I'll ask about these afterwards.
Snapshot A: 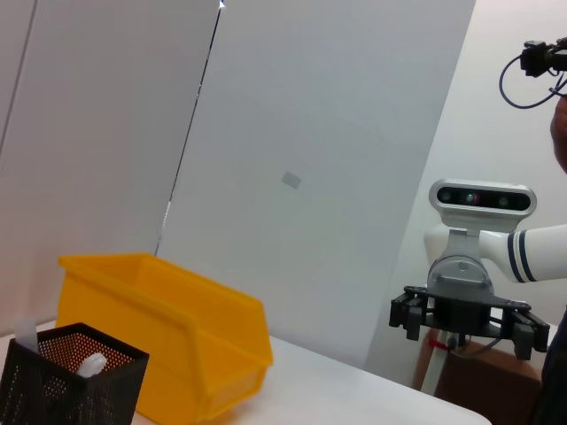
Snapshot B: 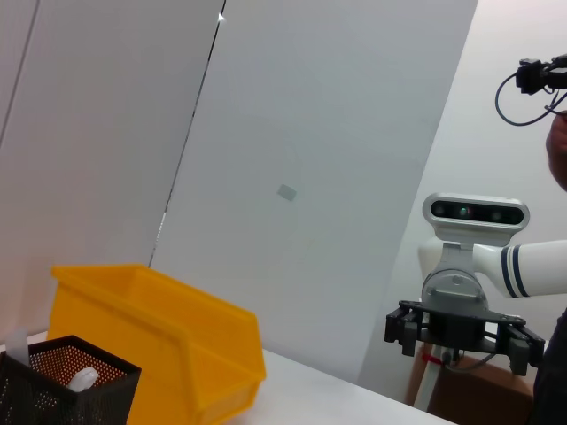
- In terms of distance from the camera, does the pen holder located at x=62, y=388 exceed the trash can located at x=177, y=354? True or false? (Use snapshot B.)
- False
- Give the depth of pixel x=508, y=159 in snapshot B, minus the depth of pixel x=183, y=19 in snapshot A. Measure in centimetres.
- 176.5 cm
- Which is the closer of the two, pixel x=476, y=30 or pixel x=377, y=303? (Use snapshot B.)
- Pixel x=377, y=303
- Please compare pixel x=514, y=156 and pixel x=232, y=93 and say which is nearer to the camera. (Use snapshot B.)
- Pixel x=232, y=93
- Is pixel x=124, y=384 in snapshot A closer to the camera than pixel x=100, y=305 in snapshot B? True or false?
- True
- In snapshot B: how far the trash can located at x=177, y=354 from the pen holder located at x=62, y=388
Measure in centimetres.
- 16.5 cm
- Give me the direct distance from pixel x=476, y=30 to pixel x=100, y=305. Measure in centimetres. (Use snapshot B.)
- 252.7 cm
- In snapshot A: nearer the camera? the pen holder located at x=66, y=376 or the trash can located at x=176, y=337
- The pen holder
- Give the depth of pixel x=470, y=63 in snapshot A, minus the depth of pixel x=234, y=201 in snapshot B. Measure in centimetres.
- 166.4 cm
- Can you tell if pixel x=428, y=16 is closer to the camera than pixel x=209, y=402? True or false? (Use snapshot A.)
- False
